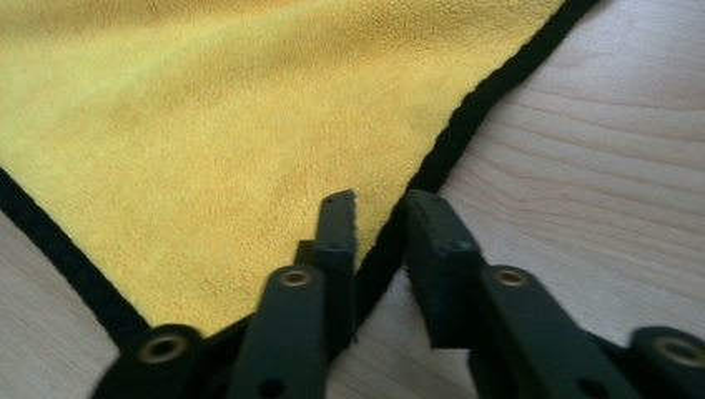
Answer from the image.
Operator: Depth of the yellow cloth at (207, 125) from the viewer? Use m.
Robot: 0.135
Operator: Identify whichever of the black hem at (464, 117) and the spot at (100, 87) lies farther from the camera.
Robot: spot at (100, 87)
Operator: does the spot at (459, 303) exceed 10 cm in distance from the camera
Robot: No.
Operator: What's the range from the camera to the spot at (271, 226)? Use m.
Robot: 0.103
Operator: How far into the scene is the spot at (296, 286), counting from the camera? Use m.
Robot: 0.068
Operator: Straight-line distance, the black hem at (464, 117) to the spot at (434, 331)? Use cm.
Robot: 7.3
